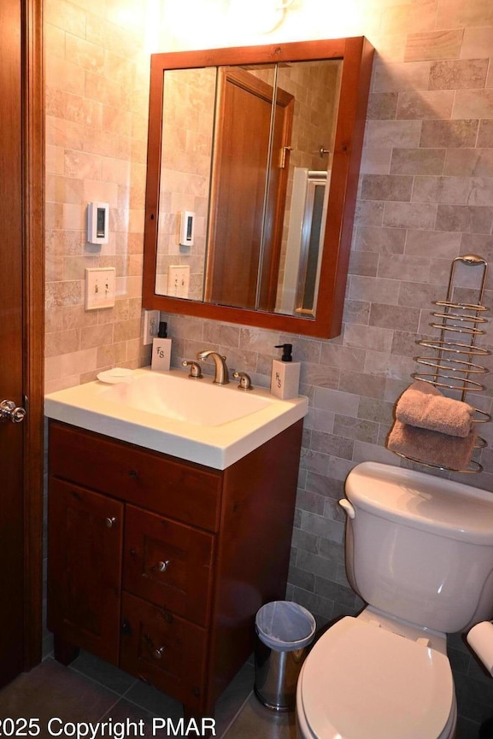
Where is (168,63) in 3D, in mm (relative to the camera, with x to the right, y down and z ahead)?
(-265, -1042, 1872)

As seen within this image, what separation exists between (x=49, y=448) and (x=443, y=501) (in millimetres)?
1198

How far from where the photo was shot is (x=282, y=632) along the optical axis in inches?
75.8

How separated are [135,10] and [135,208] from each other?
2.05 ft

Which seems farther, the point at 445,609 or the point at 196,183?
the point at 196,183

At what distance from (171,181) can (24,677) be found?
5.68 ft

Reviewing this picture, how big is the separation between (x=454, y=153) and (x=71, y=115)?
3.66 feet

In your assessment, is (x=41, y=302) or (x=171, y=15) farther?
(x=171, y=15)

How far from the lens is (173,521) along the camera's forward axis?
155 centimetres

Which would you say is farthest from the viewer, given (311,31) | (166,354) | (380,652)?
(166,354)

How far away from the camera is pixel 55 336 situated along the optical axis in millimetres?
1713

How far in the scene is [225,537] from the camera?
1530 mm

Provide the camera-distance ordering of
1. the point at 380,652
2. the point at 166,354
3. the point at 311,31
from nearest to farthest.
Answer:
the point at 380,652 < the point at 311,31 < the point at 166,354

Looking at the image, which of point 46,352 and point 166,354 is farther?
point 166,354

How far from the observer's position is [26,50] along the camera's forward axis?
1.43 meters

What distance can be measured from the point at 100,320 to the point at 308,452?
85 cm

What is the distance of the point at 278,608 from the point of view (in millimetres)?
1939

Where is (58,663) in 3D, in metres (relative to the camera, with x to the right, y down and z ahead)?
(-0.63, 0.99, 1.91)

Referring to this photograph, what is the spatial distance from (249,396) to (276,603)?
28.2 inches

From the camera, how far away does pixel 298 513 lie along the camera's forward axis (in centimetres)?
202

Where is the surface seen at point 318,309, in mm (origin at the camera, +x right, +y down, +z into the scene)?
(227, -190, 1761)

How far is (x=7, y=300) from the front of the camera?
153 cm

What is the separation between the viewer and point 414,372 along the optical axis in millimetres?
1760
